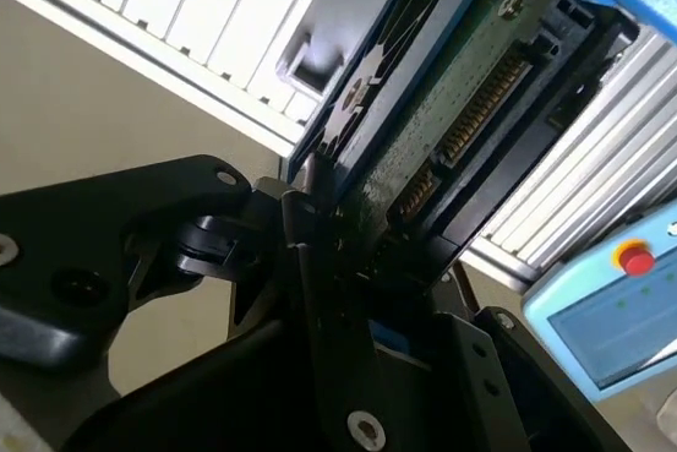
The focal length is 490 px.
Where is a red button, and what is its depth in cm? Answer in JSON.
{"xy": [637, 261], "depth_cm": 47.6}
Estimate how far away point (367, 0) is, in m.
0.400
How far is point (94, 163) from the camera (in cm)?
139.2
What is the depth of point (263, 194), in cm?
12.3
